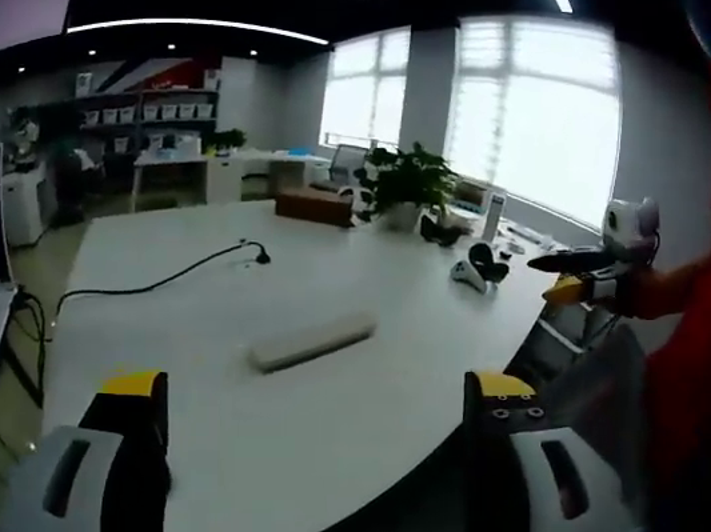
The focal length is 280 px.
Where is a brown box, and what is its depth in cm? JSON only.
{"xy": [308, 204], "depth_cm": 109.2}
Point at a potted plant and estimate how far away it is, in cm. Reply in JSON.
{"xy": [410, 183], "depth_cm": 107.8}
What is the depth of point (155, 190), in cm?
429.1
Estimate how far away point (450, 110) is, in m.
2.509
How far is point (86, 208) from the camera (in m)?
3.116
